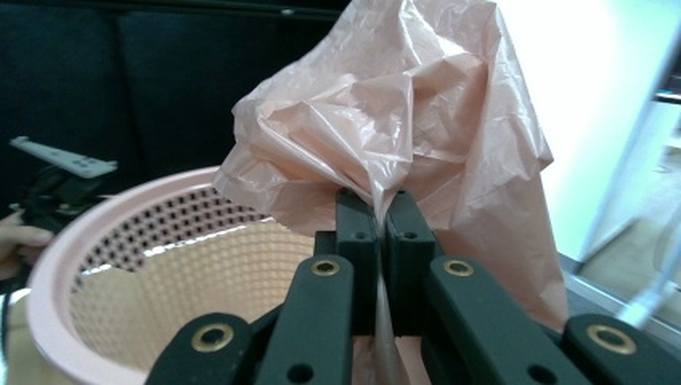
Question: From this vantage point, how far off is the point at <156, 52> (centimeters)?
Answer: about 106.5 centimeters

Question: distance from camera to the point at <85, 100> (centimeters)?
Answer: about 100.6 centimeters

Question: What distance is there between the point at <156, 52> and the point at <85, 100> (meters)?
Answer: about 0.246 meters

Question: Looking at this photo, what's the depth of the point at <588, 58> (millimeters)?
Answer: about 1387 millimeters

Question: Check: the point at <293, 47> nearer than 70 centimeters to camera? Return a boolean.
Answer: false

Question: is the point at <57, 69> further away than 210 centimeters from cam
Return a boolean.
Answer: false

